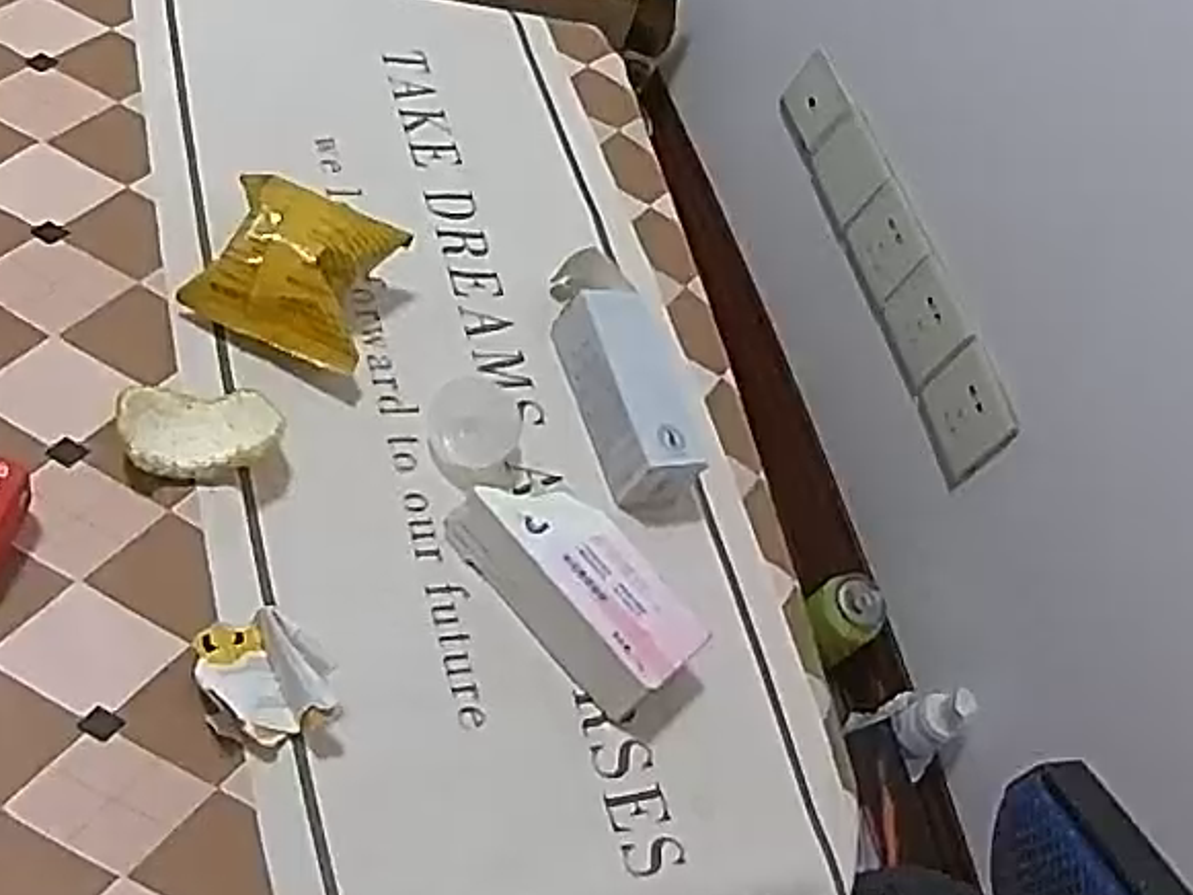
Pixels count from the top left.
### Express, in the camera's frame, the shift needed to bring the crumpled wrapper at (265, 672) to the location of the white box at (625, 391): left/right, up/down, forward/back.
152 mm to the right; 110 mm up; 109 mm forward.

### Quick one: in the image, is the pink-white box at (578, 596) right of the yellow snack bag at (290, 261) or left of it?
Right.

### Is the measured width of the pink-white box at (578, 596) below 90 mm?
Yes.

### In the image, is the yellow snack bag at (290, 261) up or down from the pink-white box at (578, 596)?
Up.

